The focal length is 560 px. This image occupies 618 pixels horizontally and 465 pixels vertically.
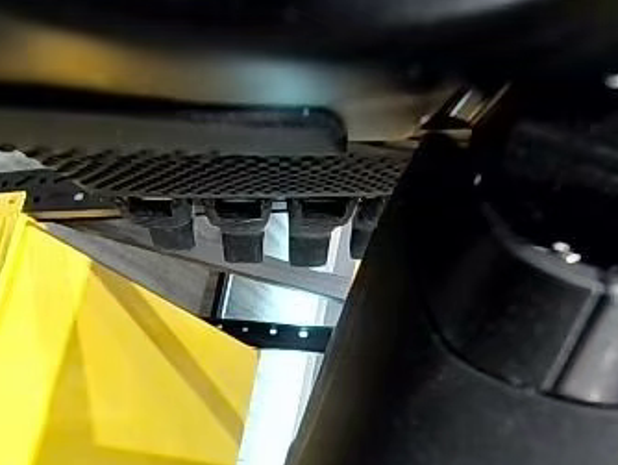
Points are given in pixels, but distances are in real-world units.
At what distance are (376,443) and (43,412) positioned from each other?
1.764 feet

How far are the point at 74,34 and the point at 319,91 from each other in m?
0.02

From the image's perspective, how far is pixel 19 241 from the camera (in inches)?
19.85

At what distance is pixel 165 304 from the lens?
2.147 ft

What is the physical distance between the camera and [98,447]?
1.880 feet

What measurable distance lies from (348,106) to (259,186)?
4.3 centimetres

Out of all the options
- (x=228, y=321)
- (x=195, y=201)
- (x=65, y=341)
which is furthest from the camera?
(x=228, y=321)

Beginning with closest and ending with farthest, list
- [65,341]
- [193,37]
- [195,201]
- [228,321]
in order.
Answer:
[193,37]
[195,201]
[65,341]
[228,321]

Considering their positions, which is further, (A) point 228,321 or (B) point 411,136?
(A) point 228,321

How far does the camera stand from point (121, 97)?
0.203 feet

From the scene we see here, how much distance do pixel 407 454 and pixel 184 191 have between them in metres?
0.06

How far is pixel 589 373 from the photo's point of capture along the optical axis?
6.2 centimetres

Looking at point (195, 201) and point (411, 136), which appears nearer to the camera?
point (411, 136)

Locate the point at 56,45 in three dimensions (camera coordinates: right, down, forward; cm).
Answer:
(-2.4, -1.8, 5.6)

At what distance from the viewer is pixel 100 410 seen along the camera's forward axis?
575mm

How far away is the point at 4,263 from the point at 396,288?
0.51 m

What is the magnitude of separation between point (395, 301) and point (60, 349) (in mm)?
539

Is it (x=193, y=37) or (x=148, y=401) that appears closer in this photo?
(x=193, y=37)

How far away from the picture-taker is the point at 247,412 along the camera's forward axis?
31.93 inches

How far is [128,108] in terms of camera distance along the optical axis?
63 mm

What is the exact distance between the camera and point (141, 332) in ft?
2.04

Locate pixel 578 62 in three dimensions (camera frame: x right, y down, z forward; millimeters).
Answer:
(26, -16, 57)

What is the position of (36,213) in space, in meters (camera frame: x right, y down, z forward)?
(-0.247, -0.016, 0.508)
